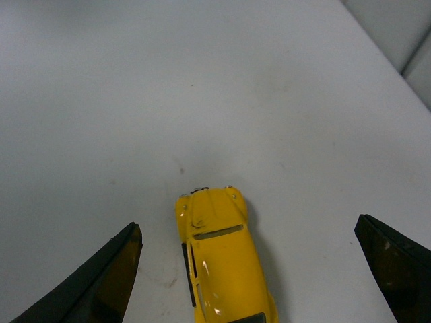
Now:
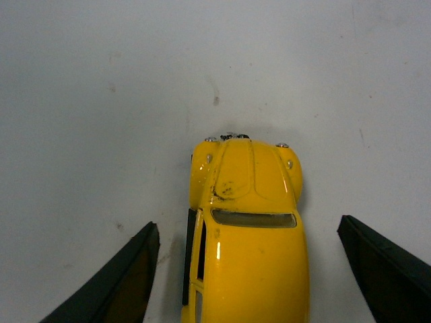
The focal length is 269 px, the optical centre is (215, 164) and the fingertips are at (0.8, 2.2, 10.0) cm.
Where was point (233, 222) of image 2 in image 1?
[206, 237]
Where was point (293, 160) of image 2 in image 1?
[236, 193]
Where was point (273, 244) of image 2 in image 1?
[231, 241]
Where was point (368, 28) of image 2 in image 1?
[267, 97]
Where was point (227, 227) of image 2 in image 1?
[203, 240]
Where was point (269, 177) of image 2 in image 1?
[223, 208]
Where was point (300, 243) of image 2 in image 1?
[247, 237]
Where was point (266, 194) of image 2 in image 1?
[223, 217]
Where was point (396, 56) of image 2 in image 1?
[290, 109]
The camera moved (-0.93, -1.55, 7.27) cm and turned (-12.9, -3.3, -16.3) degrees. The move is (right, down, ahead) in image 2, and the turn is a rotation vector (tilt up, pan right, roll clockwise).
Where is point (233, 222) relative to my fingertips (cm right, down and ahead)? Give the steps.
Match in image 1: (206, 237)
Lens distortion: small
Without the rotation = (206, 237) rotated by (12.9, 3.3, 16.3) degrees = (210, 172)
Shift in y = 172 − 222 = -50 px
Pixels from centre = 172 − 164 = 8 px
Depth = (focal length × move down − pixels from centre × move ahead) / shift = (269 × (-1.55) − 8 × 7.27) / (-50) = (-416.95 − 58.16) / (-50) = -475.11 / (-50) = 9.5 cm
Right of the camera = (x − centre x) × depth / focal length = (233 − 215) × 9.5 / 269 = 0.6 cm
Down from the camera = (y − centre y) × depth / focal length = (222 − 164) × 9.5 / 269 = 2.0 cm
From the fingertips = (right, down, depth) − fingertips = (0.6, 2.0, 9.5) − (0.8, 2.2, 10.0) = (-0.2, -0.2, -0.5) cm
Is that point where the fingertips would close? yes
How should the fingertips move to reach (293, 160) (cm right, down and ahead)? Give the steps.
Match in image 1: (236, 193)
Lens distortion: small
Without the rotation = (236, 193) rotated by (12.9, 3.3, 16.3) degrees = (251, 140)
Shift in x = 251 − 293 = -42 px
Pixels from centre = 251 − 215 = 36 px
Depth = (focal length × move right − pixels from centre × move ahead) / shift = (269 × (-0.93) − 36 × 7.27) / (-42) = (-250.17 − 261.72) / (-42) = -511.89 / (-42) = 12.2 cm
Right of the camera = (x − centre x) × depth / focal length = (293 − 215) × 12.2 / 269 = 3.5 cm
Down from the camera = (y − centre y) × depth / focal length = (160 − 164) × 12.2 / 269 = -0.2 cm
From the fingertips = (right, down, depth) − fingertips = (3.5, -0.2, 12.2) − (0.8, 2.2, 10.0) = (2.7, -2.4, 2.2) cm
Is that point where the fingertips would close? no
